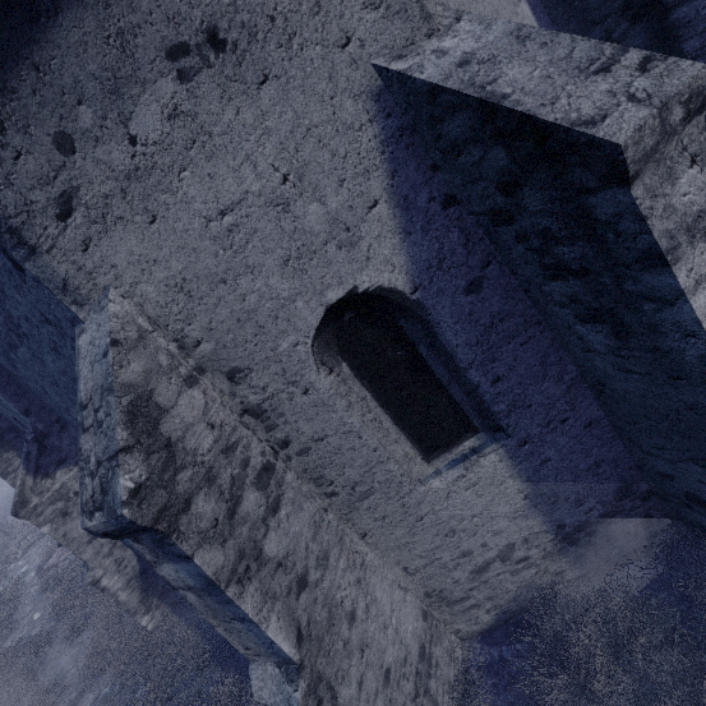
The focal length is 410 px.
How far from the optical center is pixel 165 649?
756cm

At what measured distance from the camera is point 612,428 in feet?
12.3

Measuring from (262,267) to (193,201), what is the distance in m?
0.67

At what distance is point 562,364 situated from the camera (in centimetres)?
350

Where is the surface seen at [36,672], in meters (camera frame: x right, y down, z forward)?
(-8.30, 8.34, 10.54)

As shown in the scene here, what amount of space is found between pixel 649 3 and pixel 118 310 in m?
5.57

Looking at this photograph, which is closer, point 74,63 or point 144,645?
point 74,63

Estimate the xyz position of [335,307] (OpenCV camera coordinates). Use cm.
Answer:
(-16, -39, 339)

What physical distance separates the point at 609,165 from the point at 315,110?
180 cm

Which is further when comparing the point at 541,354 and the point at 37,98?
the point at 541,354

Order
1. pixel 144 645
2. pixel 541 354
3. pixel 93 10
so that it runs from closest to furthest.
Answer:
pixel 93 10 < pixel 541 354 < pixel 144 645

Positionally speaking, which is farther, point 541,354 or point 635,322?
point 541,354

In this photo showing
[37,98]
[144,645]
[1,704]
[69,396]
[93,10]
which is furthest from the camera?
[1,704]

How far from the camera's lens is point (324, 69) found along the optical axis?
2.62 m

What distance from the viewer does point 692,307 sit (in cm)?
232

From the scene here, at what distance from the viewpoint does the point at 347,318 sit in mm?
3425

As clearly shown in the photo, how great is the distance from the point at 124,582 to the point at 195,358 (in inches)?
284

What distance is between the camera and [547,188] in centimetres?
238

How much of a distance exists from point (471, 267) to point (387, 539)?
279cm

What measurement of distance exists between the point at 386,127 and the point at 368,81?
299 mm

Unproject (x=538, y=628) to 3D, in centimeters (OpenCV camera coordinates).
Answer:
(194, 291, 447)

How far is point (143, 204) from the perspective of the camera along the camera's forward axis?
2.89m

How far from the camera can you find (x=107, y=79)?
8.48 feet
